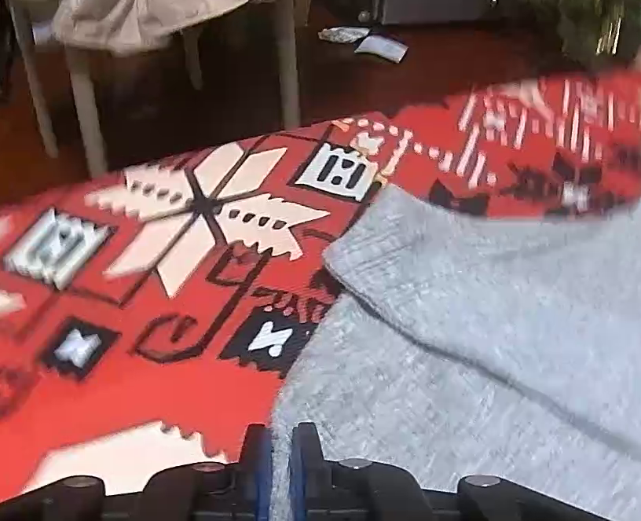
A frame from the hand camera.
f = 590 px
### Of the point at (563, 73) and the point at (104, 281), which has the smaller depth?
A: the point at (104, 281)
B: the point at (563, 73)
A

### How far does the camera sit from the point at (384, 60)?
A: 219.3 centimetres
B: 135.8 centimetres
B

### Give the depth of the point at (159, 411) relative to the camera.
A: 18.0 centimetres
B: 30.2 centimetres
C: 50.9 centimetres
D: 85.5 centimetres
A

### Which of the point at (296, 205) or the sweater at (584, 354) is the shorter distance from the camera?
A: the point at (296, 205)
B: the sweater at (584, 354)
B

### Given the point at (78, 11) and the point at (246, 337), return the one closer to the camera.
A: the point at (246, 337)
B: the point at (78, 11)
A

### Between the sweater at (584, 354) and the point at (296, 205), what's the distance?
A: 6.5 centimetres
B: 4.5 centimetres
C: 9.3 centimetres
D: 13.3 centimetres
D

